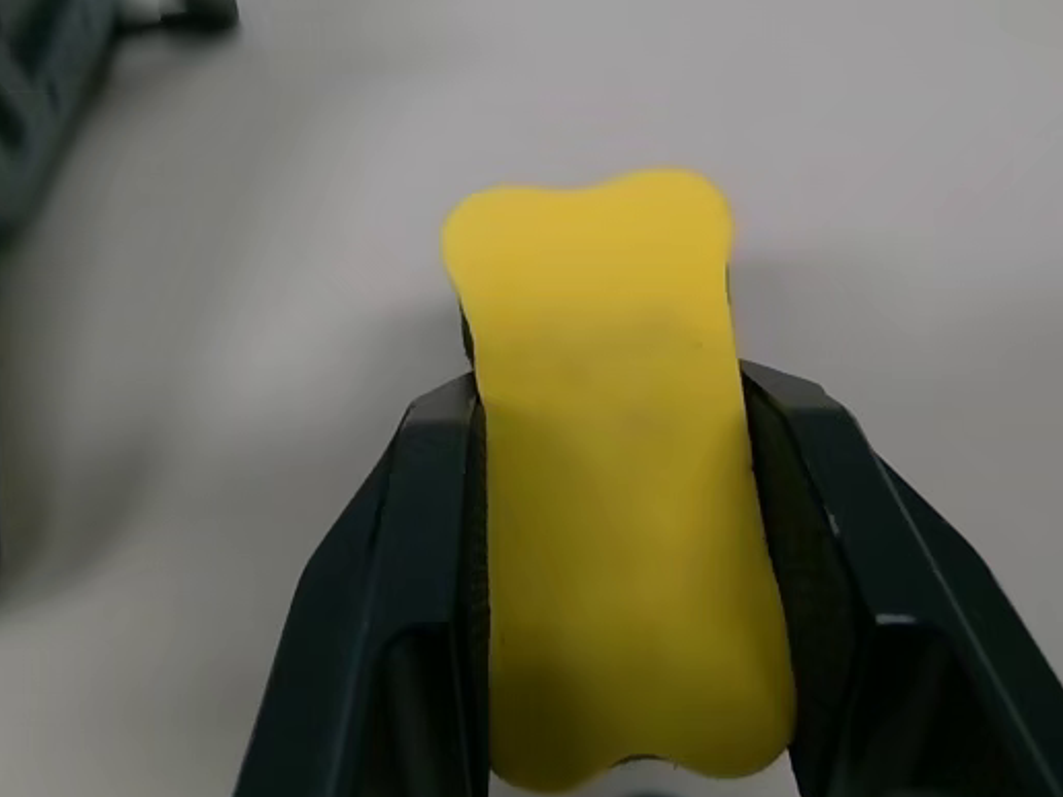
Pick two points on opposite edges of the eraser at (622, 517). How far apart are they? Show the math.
Real size ~ 6.5 cm
Endpoints: (589, 188), (647, 757)
Apparent size = sqrt((647 - 589)**2 + (757 - 188)**2) = 572 px
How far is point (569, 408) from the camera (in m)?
0.089
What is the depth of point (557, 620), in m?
0.078
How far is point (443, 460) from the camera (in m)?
0.075
